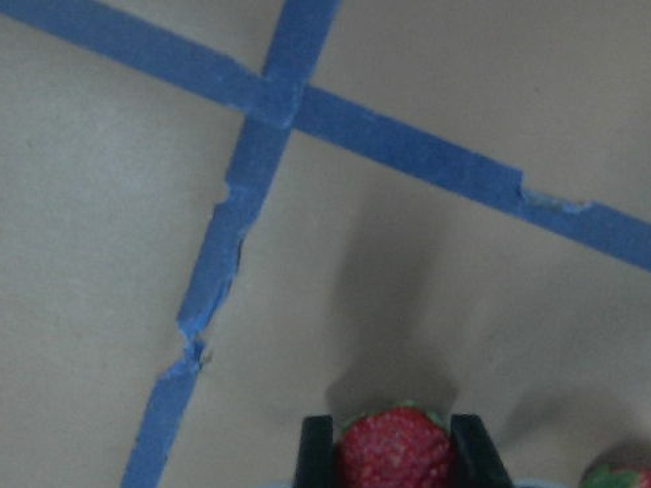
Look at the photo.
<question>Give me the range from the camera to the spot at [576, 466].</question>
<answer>~15.8 centimeters</answer>
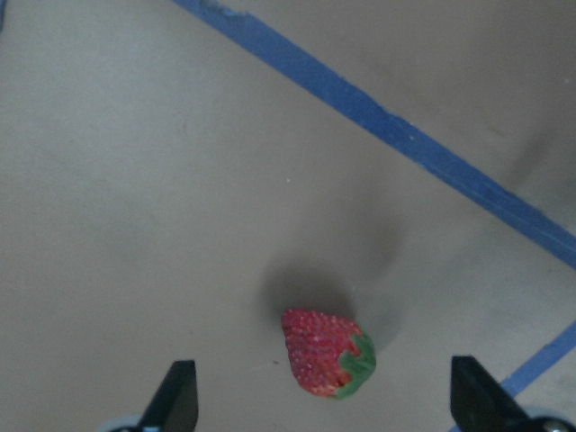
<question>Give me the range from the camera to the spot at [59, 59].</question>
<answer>~13.7 centimeters</answer>
